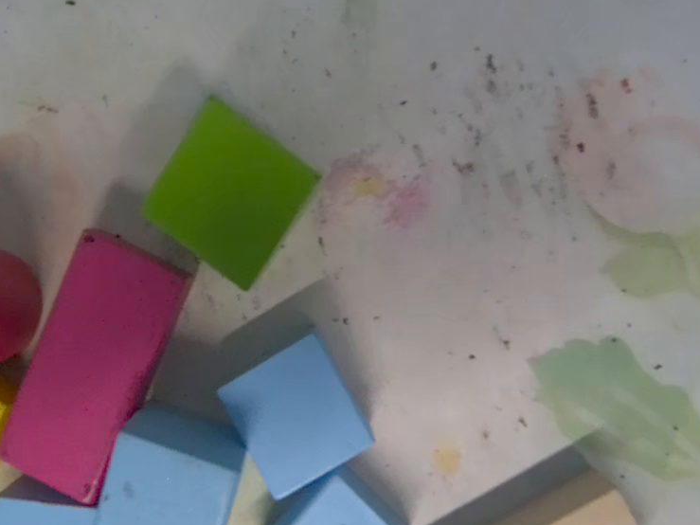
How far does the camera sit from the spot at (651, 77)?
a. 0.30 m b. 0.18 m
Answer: b
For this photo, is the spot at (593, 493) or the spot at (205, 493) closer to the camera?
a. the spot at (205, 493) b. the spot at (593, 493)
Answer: a
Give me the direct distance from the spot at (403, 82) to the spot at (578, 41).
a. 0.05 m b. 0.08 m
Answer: a
